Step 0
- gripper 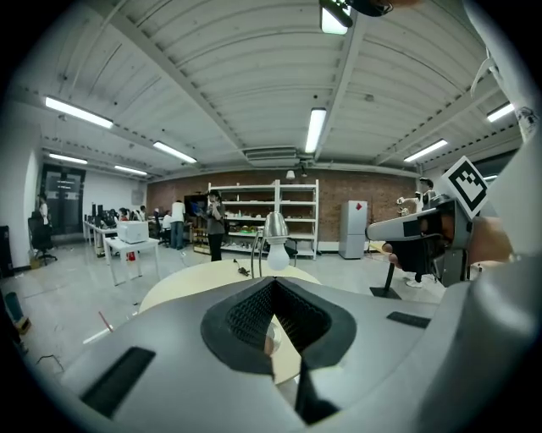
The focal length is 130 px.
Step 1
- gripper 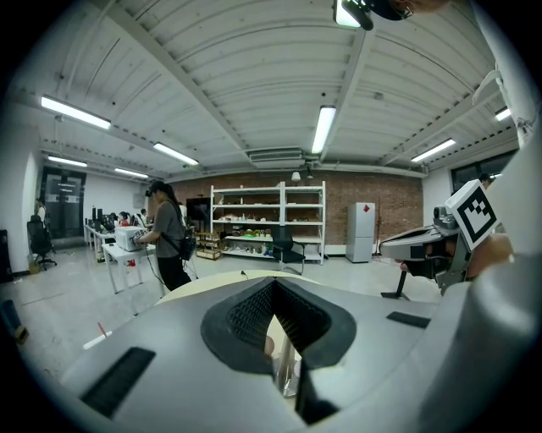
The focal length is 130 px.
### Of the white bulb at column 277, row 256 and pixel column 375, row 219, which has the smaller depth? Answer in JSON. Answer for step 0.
{"estimate": "white bulb at column 277, row 256"}

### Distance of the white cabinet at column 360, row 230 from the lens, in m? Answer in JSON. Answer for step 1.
{"estimate_m": 2.73}

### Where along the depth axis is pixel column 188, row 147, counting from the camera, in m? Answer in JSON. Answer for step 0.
{"estimate_m": 2.79}

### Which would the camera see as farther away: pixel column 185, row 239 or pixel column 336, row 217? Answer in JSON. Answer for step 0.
{"estimate": "pixel column 185, row 239"}

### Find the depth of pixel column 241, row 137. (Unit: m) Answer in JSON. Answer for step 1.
{"estimate_m": 2.44}

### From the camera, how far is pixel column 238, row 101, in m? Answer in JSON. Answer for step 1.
{"estimate_m": 1.49}

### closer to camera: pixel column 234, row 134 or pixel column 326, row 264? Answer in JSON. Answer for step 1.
{"estimate": "pixel column 234, row 134"}

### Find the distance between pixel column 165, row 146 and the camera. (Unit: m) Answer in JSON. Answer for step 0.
{"estimate_m": 1.93}

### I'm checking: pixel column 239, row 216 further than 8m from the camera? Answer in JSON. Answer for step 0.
{"estimate": false}

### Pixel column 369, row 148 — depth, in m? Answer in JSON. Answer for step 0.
{"estimate_m": 2.60}

